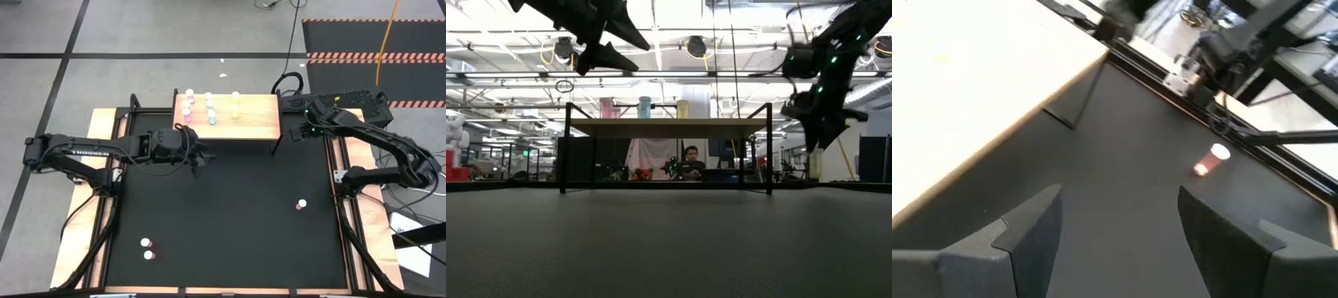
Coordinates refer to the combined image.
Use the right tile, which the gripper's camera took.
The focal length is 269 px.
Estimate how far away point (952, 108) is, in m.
0.194
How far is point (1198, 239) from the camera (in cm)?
8.8
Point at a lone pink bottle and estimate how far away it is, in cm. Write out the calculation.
Location: (1209, 161)
Opposite edges: (1197, 175), (1225, 146)
Size in pixels = √((1225 - 1197)² + (175 - 146)²) = 40 px
Real size ≈ 6.6 cm
Distance = focal length × real size / size in pixels = 269 × 6.6 / 40 = 44.4 cm
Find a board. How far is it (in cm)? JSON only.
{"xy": [928, 98], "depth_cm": 19.1}
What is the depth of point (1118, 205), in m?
0.374
